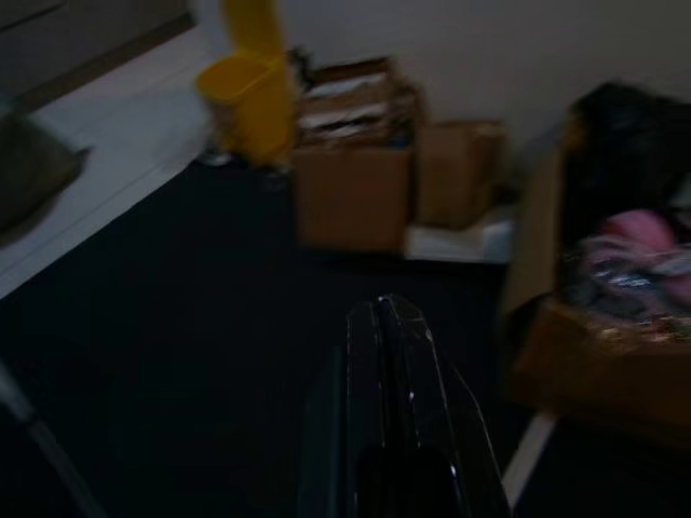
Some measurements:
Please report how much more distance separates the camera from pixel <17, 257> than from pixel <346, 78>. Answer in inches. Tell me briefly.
Something like 11.0 inches.
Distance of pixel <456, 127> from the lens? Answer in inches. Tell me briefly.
Estimated at 34.4 inches.
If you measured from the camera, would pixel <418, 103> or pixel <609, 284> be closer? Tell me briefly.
Should be pixel <609, 284>.
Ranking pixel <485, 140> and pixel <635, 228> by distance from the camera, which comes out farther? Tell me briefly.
Pixel <485, 140> is more distant.
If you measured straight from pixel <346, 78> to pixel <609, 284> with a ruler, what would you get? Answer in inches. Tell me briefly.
Looks like 27.2 inches.
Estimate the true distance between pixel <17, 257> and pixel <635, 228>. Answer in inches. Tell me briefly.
Best guess: 59.5 inches.
